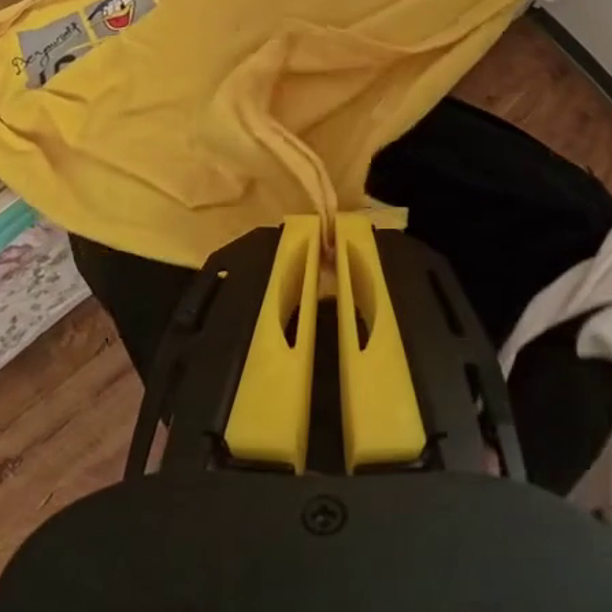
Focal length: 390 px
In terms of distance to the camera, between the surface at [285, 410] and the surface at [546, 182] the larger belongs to the surface at [546, 182].
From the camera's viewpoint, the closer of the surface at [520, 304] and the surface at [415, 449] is the surface at [415, 449].
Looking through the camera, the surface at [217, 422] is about 0.072 meters away.
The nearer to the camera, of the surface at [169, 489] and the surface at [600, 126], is the surface at [169, 489].
